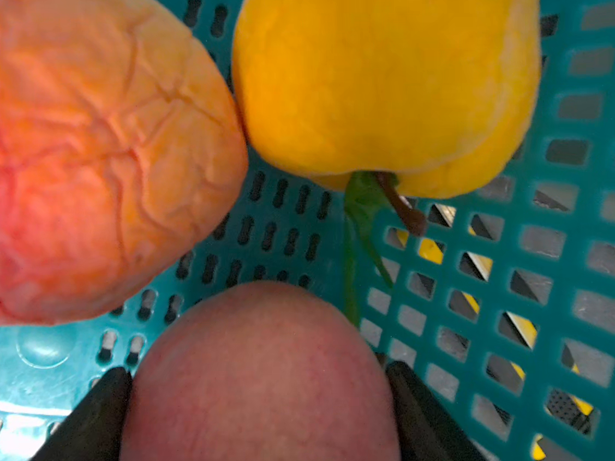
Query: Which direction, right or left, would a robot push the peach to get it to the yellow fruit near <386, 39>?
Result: Right.
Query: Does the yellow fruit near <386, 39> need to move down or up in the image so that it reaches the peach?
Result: Down.
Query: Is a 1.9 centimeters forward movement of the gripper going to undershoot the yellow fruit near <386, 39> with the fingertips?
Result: No.
